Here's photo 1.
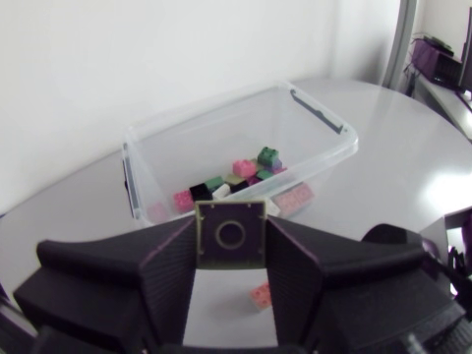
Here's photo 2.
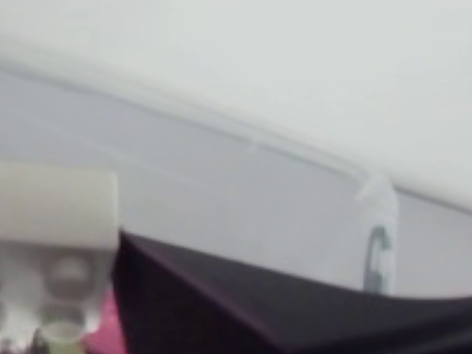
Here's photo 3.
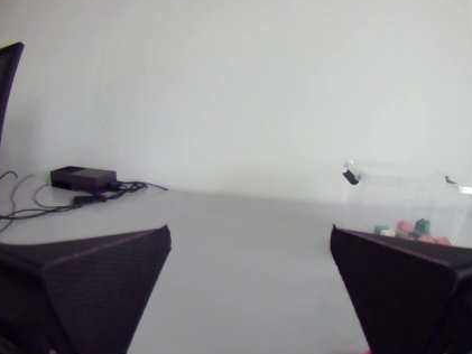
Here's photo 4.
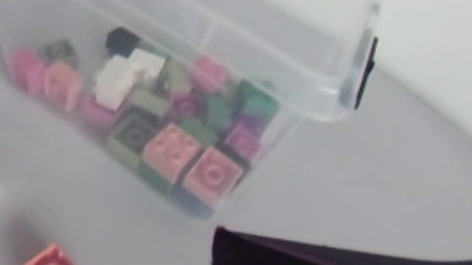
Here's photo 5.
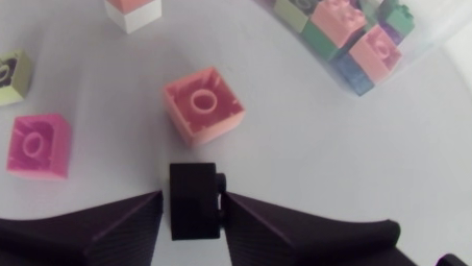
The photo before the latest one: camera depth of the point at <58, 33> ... 246 mm
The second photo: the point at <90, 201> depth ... 126 mm
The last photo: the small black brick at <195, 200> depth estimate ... 95 mm
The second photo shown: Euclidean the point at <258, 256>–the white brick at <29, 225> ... 175 mm
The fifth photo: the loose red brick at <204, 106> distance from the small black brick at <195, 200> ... 49 mm
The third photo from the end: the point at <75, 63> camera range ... 798 mm
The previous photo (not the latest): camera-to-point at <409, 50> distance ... 562 mm
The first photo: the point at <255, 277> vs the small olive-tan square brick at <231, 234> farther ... the point at <255, 277>
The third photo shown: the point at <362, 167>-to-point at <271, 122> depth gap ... 231 mm
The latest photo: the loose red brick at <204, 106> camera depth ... 121 mm
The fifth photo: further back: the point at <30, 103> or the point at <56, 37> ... the point at <56, 37>
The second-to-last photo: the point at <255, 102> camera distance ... 201 mm
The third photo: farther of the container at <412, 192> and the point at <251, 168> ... the point at <251, 168>
